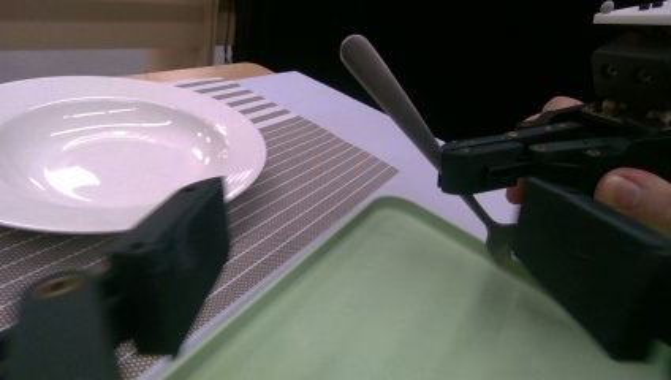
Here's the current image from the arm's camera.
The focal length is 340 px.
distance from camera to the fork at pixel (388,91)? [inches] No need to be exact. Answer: It's 6 in away.
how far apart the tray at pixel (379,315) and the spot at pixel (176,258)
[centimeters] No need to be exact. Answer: I'd say 18 cm.
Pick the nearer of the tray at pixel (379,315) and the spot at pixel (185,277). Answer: The spot at pixel (185,277) sits closer.
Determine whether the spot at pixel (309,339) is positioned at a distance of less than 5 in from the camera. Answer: no
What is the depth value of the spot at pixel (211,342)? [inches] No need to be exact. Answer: 7 in.
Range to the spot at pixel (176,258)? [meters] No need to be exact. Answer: Roughly 0.07 m from the viewpoint.
